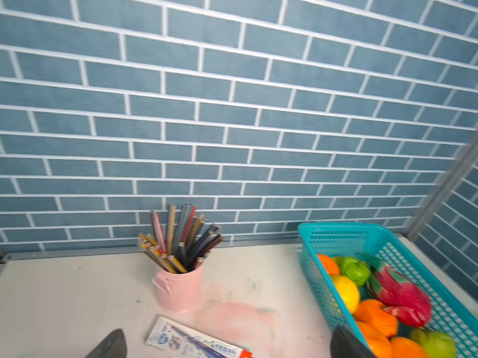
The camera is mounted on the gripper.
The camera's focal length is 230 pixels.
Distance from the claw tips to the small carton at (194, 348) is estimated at 36.8 centimeters.
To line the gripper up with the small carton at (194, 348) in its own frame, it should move 5.2 centimeters left and 30.5 centimeters down.
